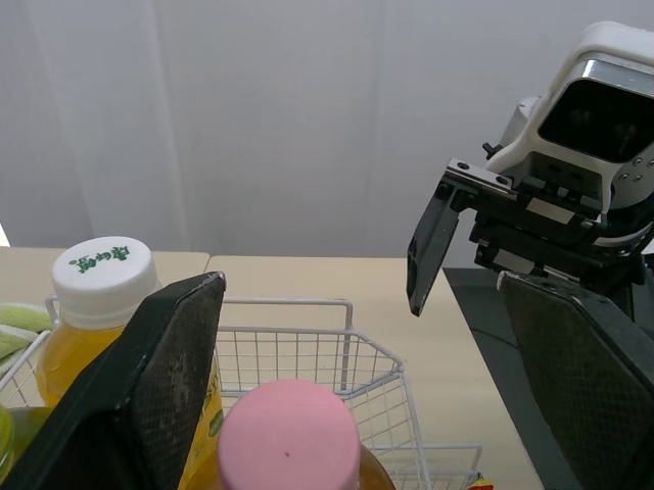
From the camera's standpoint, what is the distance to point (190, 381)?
0.252ft

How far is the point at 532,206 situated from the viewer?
17.0 cm

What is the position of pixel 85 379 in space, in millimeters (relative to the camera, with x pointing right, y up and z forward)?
(-37, -20, 60)

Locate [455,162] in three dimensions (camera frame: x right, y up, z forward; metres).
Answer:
(0.057, 0.037, 0.181)

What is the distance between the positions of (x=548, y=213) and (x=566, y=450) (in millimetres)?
118

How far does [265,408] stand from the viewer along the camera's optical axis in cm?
10.3

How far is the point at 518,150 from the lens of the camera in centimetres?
18.3

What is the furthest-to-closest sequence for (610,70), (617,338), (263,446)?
1. (610,70)
2. (263,446)
3. (617,338)

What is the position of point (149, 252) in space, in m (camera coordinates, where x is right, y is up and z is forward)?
(-0.063, -0.002, 0.141)

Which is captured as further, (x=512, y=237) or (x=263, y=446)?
(x=512, y=237)

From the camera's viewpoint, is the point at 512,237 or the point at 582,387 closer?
the point at 582,387

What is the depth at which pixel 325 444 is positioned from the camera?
0.307ft

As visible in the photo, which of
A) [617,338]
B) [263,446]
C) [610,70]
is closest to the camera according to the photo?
[617,338]

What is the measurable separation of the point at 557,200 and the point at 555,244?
25mm

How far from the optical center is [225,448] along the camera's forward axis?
9.2 cm

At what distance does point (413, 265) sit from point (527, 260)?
0.176ft

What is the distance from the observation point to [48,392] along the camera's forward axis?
5.68 inches

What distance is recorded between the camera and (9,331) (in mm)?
431

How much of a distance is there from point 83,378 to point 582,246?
0.615 ft

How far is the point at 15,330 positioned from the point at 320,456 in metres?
0.488

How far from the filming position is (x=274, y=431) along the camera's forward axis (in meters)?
0.097

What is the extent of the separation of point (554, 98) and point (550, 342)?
0.119 meters
